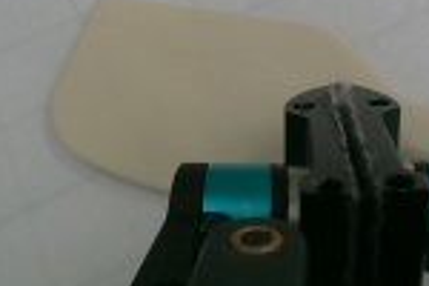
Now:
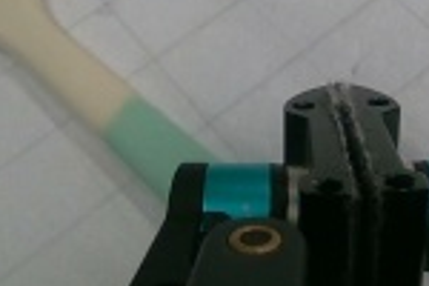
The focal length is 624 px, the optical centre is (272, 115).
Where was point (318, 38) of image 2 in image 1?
out of view
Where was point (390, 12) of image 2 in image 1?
out of view
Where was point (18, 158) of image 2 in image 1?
out of view
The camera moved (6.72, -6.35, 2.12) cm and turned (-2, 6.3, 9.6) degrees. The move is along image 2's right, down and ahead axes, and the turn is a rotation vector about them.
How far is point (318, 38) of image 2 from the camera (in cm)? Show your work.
Match in image 1: out of view, so can't triangulate
Depth by eye ≈ 13.0 cm
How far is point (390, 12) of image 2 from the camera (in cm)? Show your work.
Match in image 1: out of view, so can't triangulate
Depth by eye ≈ 13.2 cm
